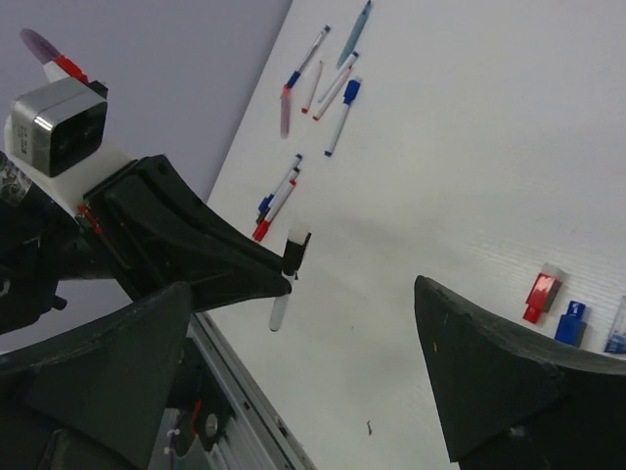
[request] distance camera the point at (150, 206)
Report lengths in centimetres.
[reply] Around 23.9 centimetres.
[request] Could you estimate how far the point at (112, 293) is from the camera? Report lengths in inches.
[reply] Around 30.1 inches.
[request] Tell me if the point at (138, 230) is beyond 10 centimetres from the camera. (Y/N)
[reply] Y.
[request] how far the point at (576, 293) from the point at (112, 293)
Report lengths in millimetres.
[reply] Around 775 millimetres.
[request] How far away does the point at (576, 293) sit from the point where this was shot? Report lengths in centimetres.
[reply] Around 24.3 centimetres.
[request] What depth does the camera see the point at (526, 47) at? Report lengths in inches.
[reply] Around 12.9 inches.
